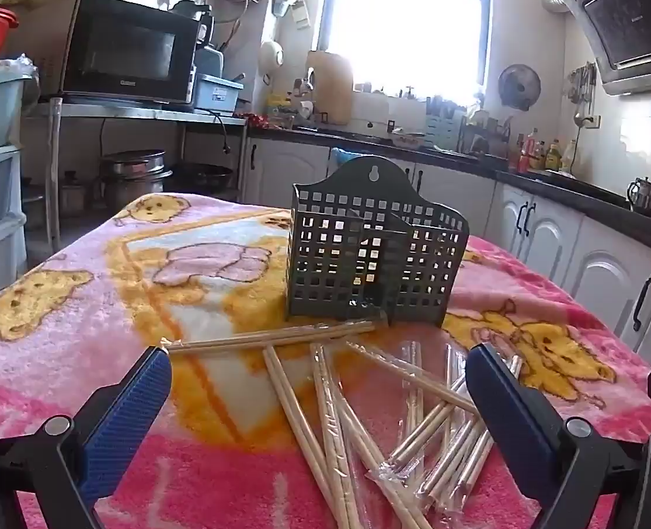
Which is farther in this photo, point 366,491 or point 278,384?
point 278,384

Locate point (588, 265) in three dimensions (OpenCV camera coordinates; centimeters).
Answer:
(68.4, 0.7, 75.5)

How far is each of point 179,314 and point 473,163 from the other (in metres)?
1.653

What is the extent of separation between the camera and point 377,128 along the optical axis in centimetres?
211.3

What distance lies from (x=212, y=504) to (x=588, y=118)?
2224mm

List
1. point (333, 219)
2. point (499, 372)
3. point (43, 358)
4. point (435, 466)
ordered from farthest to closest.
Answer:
1. point (333, 219)
2. point (43, 358)
3. point (435, 466)
4. point (499, 372)

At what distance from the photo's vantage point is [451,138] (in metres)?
2.019

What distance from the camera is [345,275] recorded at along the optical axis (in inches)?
13.52

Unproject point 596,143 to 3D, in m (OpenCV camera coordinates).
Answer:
(1.443, -0.625, 1.428)

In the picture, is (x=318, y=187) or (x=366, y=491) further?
(x=318, y=187)

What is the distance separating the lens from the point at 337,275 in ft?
1.123

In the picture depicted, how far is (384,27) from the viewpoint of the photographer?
1985 mm

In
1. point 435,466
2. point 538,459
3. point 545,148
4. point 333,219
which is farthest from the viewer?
point 545,148

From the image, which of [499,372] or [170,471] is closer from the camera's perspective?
[499,372]

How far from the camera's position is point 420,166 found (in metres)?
1.616

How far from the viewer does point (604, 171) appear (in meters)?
1.350

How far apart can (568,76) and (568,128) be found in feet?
1.219

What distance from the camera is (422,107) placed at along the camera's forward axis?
2.027 meters

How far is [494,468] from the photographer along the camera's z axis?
0.191 meters

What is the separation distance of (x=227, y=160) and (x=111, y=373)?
5.484 ft

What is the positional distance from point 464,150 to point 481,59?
0.688 meters

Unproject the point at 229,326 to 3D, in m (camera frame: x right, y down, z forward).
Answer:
(-0.088, 0.057, 0.319)

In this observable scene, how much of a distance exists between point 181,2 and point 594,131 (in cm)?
204.0
